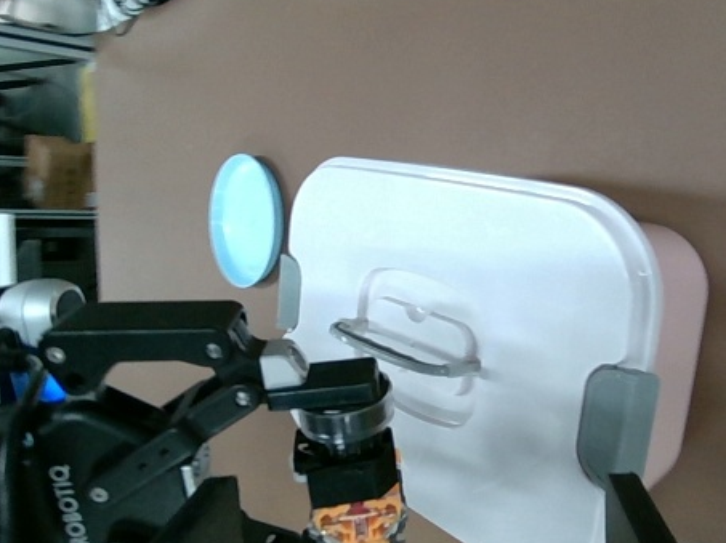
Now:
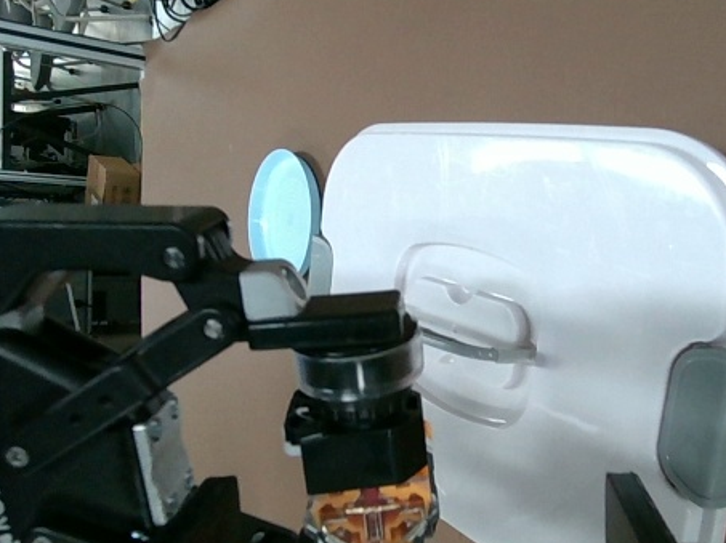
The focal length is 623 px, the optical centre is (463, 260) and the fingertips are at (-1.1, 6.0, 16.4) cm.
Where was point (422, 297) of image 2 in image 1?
[383, 314]
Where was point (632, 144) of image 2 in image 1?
[555, 200]
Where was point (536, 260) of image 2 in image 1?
[479, 290]
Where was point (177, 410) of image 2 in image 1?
[208, 449]
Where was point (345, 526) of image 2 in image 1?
[339, 529]
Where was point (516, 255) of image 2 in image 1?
[463, 284]
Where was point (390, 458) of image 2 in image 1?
[372, 480]
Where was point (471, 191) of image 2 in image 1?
[425, 227]
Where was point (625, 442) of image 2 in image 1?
[553, 443]
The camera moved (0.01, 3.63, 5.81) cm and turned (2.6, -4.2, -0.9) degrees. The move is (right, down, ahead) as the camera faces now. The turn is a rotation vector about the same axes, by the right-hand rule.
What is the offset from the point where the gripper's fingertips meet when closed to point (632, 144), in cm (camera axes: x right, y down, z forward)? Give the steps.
In image 1: (555, 200)
Lens distortion: small
Corrected for the turn = (555, 200) rotated by (-2.6, 4.2, 0.9) degrees = (603, 230)
Disparity in y = 230 − 144 = 86 px
Pixels from centre = 230 − 260 = -30 px
Depth = (focal length × move down − pixels from centre × move ahead) / disparity = (623 × 3.63 − (-30) × 5.81) / 86 = (2261.49 − (-174.3)) / 86 = 2435.79 / 86 = 28.3 cm
Right of the camera = (x − centre x) × depth / focal length = (632 − 463) × 28.3 / 623 = 7.7 cm
Down from the camera = (y − centre y) × depth / focal length = (144 − 260) × 28.3 / 623 = -5.3 cm
From the fingertips = (right, down, depth) − fingertips = (7.7, -5.3, 28.3) − (-1.1, 6.0, 16.4) = (8.8, -11.3, 11.9) cm
Between the fingers? no
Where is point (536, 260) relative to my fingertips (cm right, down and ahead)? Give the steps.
In image 1: (479, 290)
Lens distortion: small
Corrected for the turn = (479, 290) rotated by (-2.6, 4.2, 0.9) degrees = (524, 319)
Disparity in y = 319 − 260 = 59 px
Pixels from centre = 319 − 260 = 59 px
Depth = (focal length × move down − pixels from centre × move ahead) / disparity = (623 × 3.63 − 59 × 5.81) / 59 = (2261.49 − 342.79) / 59 = 1918.7 / 59 = 32.5 cm
Right of the camera = (x − centre x) × depth / focal length = (536 − 463) × 32.5 / 623 = 3.8 cm
Down from the camera = (y − centre y) × depth / focal length = (260 − 260) × 32.5 / 623 = 0.0 cm
From the fingertips = (right, down, depth) − fingertips = (3.8, 0.0, 32.5) − (-1.1, 6.0, 16.4) = (4.9, -6.0, 16.1) cm
Between the fingers? no
